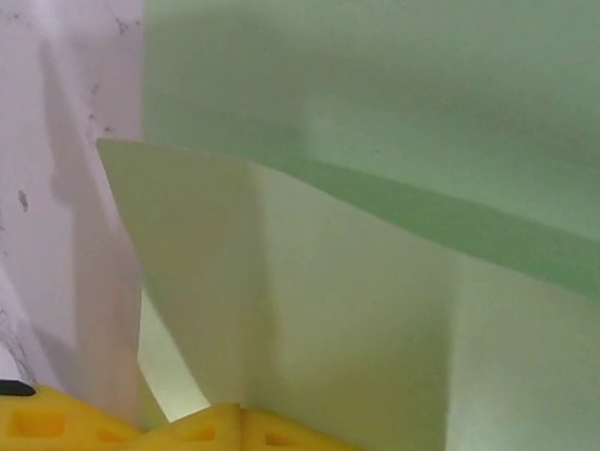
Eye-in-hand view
* **range to the point at [388, 169]:** 7 centimeters
* **estimated 3D distance, the point at [177, 273] to the point at [388, 169]:** 5 centimeters
* **depth at the point at [334, 230]:** 8 centimeters
* **the point at [589, 447] depth:** 6 centimeters
* **farther of the point at [304, 178] and the point at [74, 54]:** the point at [74, 54]
* **depth to the point at [177, 273]:** 10 centimeters
